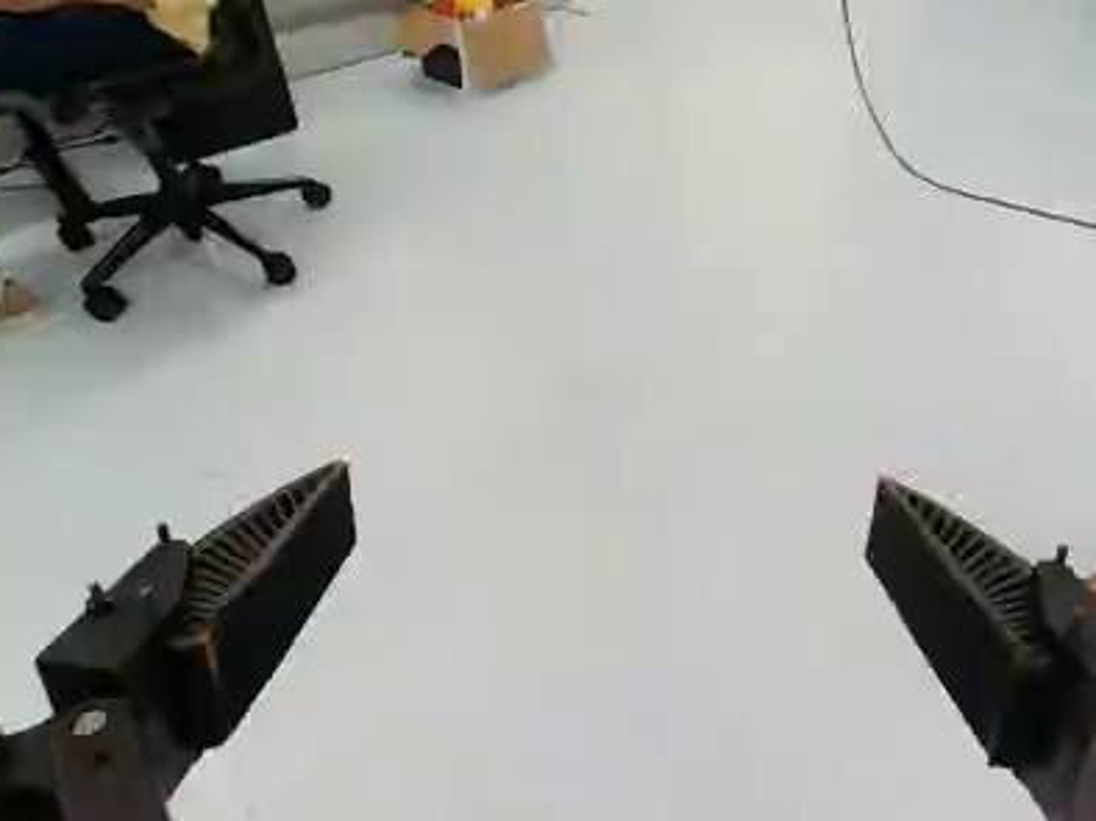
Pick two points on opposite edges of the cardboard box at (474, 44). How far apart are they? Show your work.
Real size ≈ 53.9 cm
Opposite edges: (406, 54), (544, 35)
Size in the image = √((544 - 406)² + (54 - 35)²) = 139 px
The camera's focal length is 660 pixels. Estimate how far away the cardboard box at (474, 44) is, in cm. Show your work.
Depth = focal length · real size / size in the image = 660 · 53.9 / 139 = 255.9 cm
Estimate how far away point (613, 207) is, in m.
1.960
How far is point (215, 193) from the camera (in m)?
1.741
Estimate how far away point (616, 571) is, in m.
1.099
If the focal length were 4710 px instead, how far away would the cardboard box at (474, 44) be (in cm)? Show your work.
Depth = focal length · real size / size in the image = 4710 · 53.9 / 139 = 1826.4 cm
